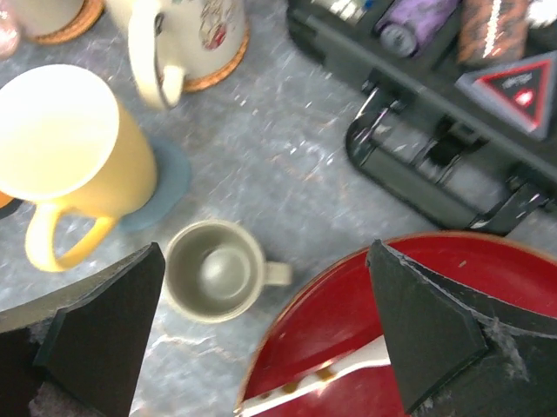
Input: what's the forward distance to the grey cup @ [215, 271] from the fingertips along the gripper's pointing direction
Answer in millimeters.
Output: 62 millimeters
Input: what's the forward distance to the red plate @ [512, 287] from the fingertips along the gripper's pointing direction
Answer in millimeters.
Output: 50 millimeters
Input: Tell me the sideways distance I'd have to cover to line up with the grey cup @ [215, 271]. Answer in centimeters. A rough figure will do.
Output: Left: 4 centimeters
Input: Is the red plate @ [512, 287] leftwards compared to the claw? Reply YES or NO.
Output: NO
